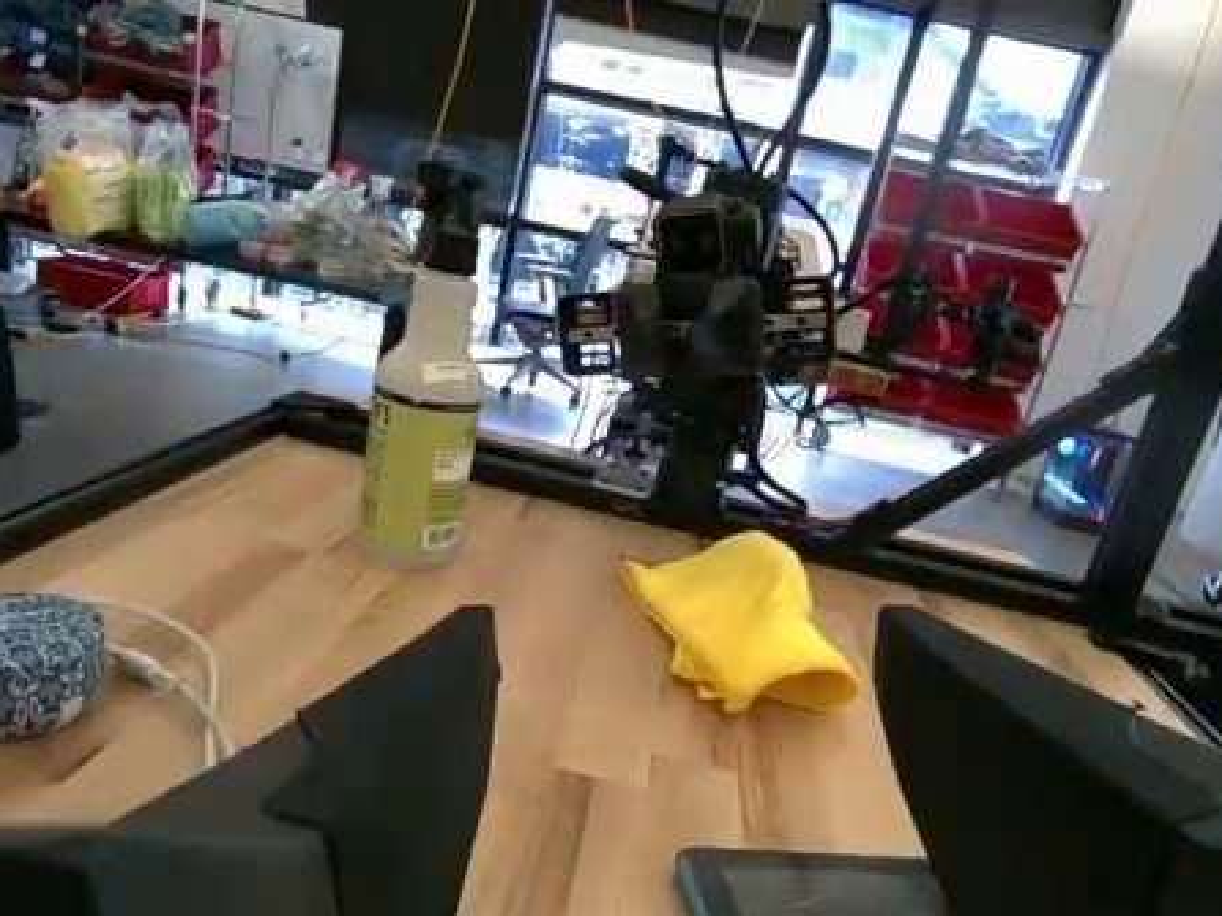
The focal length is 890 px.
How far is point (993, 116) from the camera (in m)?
3.29
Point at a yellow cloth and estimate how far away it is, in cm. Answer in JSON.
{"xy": [731, 600], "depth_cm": 56.8}
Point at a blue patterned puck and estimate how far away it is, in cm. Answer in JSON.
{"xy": [15, 657], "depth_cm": 34.8}
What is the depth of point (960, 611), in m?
0.74
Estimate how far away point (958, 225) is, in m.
3.23
